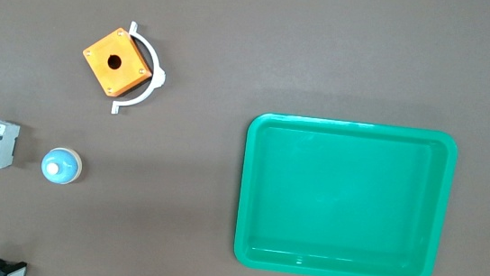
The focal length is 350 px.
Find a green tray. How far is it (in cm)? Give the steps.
Pixel: (344, 199)
Endpoints: (240, 187), (445, 211)
Apparent size = √((445 − 240)² + (211 − 187)²) = 206 px
Physical size ≈ 33.1 cm
Distance = focal length × physical size ÷ apparent size = 350 × 33.1 ÷ 206 = 56.2 cm
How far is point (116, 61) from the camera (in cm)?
52.8
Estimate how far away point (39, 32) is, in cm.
58.3
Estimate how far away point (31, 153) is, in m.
0.616
